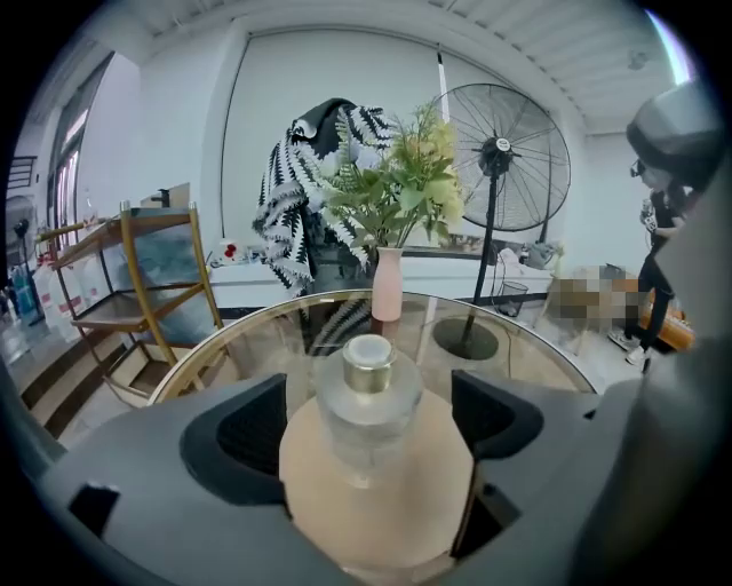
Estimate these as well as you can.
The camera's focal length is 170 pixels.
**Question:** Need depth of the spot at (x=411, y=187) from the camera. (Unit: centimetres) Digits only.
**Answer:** 17.3

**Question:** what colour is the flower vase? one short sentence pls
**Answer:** The vase is pink.

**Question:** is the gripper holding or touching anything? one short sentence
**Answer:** A clear glass bottle with a gold collar is between the jaws, but I can't tell if they're touching it.

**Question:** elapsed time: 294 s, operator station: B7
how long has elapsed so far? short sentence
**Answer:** 294 s have elapsed.

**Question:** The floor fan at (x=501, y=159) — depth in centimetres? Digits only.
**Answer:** 56.5

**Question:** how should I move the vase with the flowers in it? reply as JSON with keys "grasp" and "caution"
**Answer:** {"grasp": "hold the vase body gently from the sides, below the flowers", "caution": "keep it upright and move slowly, it's narrow and top-heavy so it could tip"}

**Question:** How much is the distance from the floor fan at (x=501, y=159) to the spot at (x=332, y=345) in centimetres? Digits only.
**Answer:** 101.2

